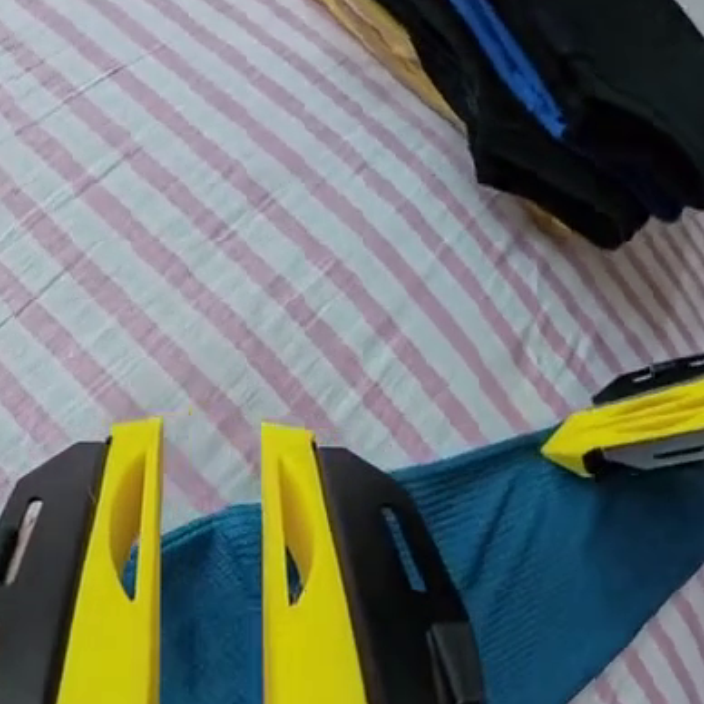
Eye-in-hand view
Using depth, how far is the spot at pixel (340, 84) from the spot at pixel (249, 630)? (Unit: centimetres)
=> 40.3
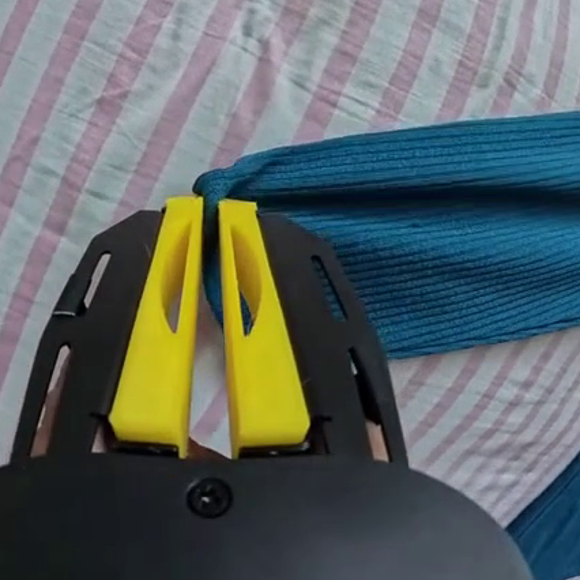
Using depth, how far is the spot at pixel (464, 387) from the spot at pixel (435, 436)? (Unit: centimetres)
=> 5.6
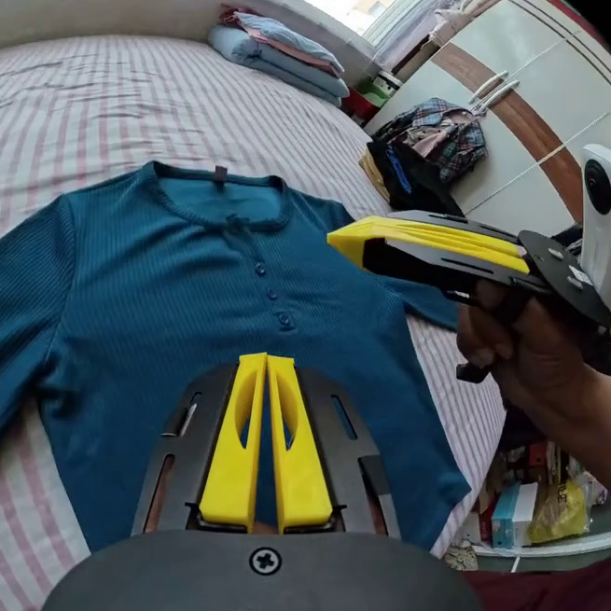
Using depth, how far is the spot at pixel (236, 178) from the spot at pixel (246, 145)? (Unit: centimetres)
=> 16.1
